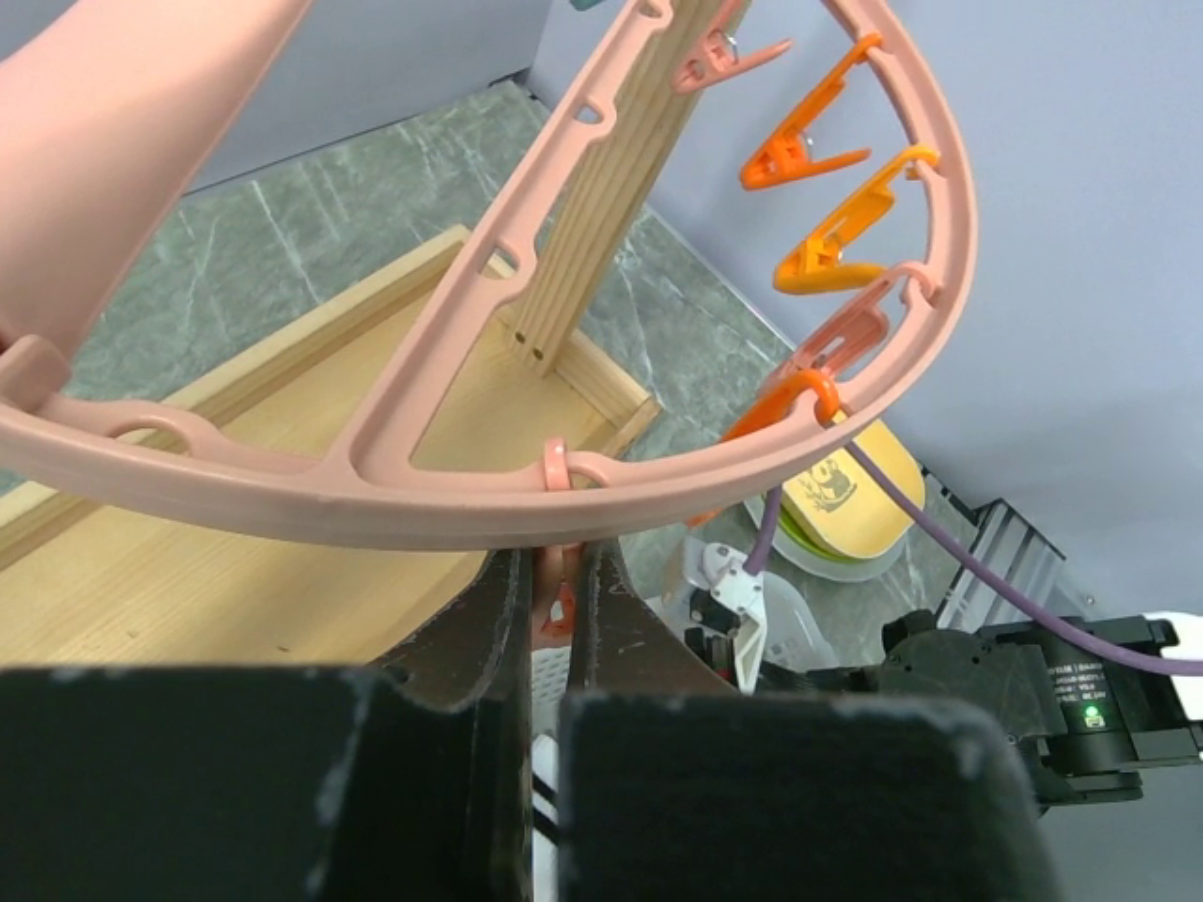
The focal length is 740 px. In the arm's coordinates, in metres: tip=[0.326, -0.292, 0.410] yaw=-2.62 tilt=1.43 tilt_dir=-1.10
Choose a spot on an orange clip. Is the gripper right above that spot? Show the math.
Orange clip: pixel (782, 160)
Spot straight below the gripper: (569, 543)
Gap right in the picture ≈ 0.093 m
Gap up in the picture ≈ 0.194 m
Picture right, in the arm's axes = (cos(yaw), sin(yaw)) = (cos(-2.62), sin(-2.62)) = (-0.867, -0.498)
Picture up, in the arm's axes = (-sin(yaw), cos(yaw)) = (0.498, -0.867)
Move = gap right × picture right + gap up × picture up = 0.093 × (-0.867, -0.498) + 0.194 × (0.498, -0.867) = (0.016, -0.215) m
Target = tip + move = (0.326, -0.292) + (0.016, -0.215) = (0.342, -0.507) m
Distance to move = √(0.016² + (-0.215)²) = 0.216 m
Lined up (within 0.02 m)? 0.216 ≥ 0.02, so no
